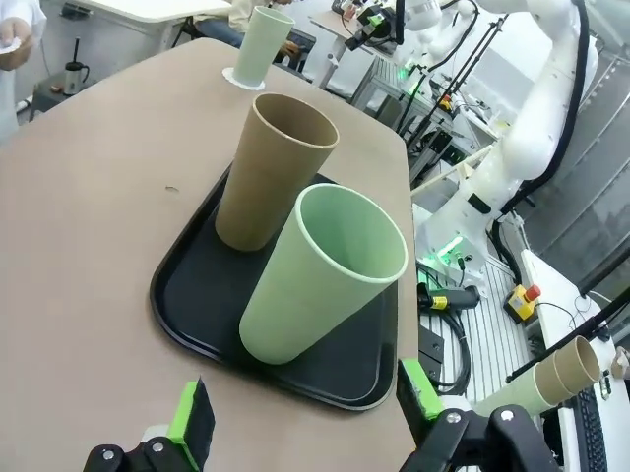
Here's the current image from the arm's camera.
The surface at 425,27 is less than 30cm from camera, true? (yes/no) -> No
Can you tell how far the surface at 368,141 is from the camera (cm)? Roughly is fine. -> Approx. 76cm
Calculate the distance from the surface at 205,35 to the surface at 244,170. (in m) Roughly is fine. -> Approx. 2.18m
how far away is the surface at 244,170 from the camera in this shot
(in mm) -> Approx. 315mm
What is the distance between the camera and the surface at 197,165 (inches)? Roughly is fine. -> Approx. 18in
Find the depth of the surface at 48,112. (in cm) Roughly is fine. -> Approx. 38cm
